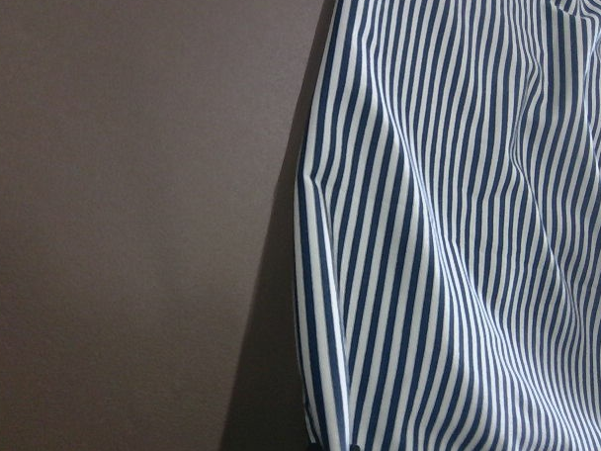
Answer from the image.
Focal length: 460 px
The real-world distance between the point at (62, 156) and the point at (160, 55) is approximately 50 mm.
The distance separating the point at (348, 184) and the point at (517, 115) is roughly 116 mm.
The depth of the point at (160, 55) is 164 mm.
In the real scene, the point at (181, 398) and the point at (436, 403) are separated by 101 mm, point to point.
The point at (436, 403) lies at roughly 185 mm from the camera.
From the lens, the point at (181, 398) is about 150 mm away.
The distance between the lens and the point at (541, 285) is 233 mm.
